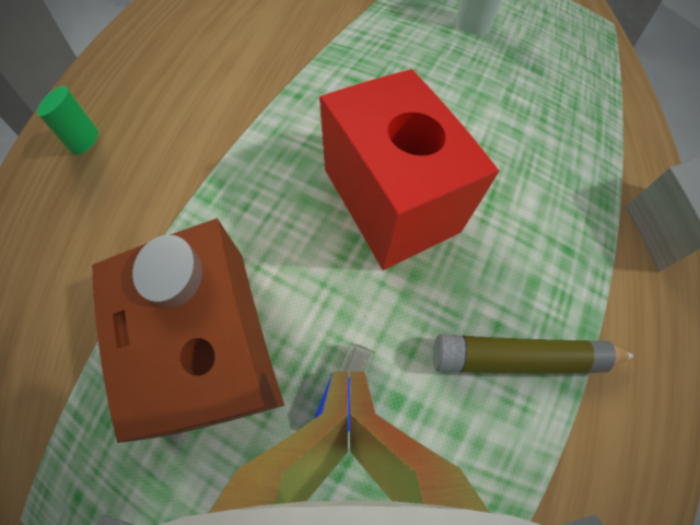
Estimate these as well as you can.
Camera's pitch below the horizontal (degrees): 69
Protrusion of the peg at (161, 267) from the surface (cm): 0.9
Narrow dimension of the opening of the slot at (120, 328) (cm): 0.7
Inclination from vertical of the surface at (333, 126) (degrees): 1
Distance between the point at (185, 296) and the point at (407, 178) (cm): 9.3
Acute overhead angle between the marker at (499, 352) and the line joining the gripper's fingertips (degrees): 6
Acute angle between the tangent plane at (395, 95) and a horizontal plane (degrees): 0
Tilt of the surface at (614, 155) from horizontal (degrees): 0
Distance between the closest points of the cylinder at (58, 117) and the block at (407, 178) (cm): 18.0
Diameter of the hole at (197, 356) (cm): 1.4
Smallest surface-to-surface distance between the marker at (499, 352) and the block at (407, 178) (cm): 4.1
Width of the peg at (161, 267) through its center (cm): 2.7
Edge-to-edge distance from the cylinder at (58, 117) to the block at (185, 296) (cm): 13.3
